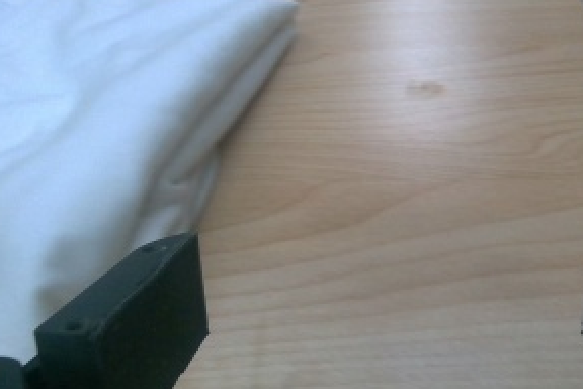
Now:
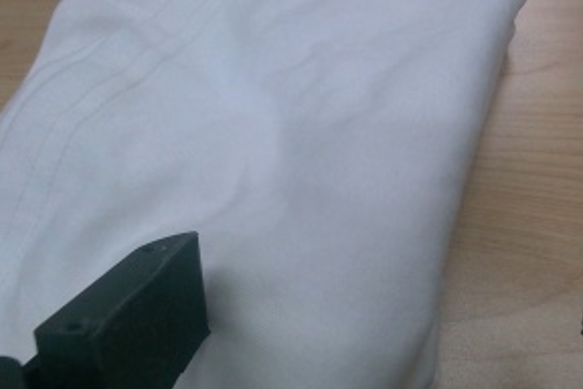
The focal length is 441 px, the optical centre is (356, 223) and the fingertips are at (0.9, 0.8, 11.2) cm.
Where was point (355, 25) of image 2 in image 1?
[145, 30]
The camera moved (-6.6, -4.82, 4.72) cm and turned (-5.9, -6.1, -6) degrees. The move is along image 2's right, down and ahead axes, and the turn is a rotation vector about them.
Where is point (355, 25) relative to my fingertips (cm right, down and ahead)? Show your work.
In image 1: (145, 30)
Lens distortion: small
Without the rotation = (145, 30) rotated by (5.9, 6.1, 6) degrees = (214, -36)
Disparity in x = 214 - 355 = -141 px
Pixels from centre = 214 - 356 = -142 px
Depth = (focal length * move right - pixels from centre * move ahead) / disparity = (441 * (-6.6) - (-142) * 4.72) / (-141) = (-2910.6 - (-670.24)) / (-141) = -2240.36 / (-141) = 15.9 cm
Right of the camera = (x - centre x) * depth / focal length = (355 - 356) * 15.9 / 441 = 0.0 cm
Down from the camera = (y - centre y) * depth / focal length = (25 - 223) * 15.9 / 441 = -7.1 cm
Offset = (right, down, depth) - fingertips = (0.0, -7.1, 15.9) - (0.9, 0.8, 11.2) = (-0.9, -7.9, 4.7) cm
Between the fingers? no
